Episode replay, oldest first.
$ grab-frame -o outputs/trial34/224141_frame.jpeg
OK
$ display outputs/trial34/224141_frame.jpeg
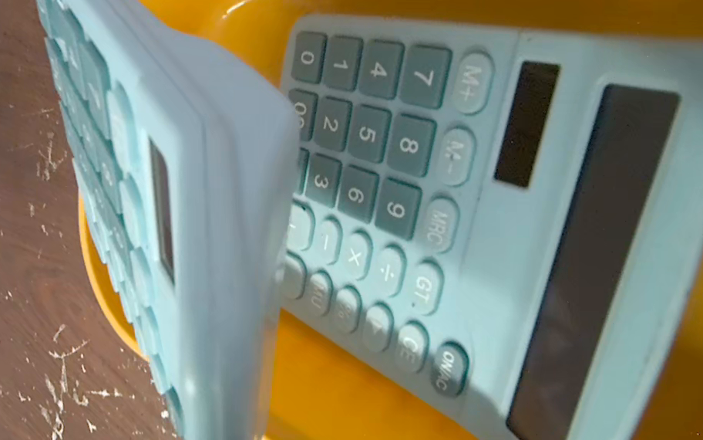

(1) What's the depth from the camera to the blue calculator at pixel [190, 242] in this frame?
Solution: Approx. 7.3cm
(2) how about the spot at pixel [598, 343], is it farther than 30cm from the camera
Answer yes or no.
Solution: No
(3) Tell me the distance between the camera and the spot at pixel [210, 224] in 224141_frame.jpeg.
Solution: Approx. 7.3cm
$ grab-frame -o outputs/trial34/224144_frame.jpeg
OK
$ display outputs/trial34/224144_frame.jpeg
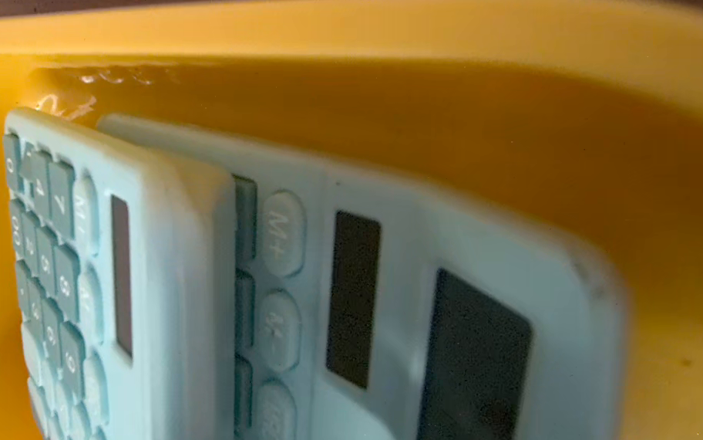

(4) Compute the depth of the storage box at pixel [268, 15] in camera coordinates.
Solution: Approx. 5.2cm
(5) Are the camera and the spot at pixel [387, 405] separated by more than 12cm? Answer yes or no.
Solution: No
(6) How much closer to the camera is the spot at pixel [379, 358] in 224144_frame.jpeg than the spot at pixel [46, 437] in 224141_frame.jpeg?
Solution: 31.0cm
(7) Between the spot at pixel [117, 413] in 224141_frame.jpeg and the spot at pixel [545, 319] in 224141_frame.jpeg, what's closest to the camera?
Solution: The spot at pixel [545, 319] in 224141_frame.jpeg
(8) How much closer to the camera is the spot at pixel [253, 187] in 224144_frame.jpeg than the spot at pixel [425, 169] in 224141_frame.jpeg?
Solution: 7.7cm
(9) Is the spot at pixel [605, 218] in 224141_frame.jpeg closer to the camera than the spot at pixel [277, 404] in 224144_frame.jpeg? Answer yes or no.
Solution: No
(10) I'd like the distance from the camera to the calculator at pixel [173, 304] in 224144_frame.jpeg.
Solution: Approx. 7.2cm
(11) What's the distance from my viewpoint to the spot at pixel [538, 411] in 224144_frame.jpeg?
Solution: Approx. 7.6cm
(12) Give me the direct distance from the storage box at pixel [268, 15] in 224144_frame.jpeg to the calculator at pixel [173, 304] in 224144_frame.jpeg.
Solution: Approx. 4.1cm
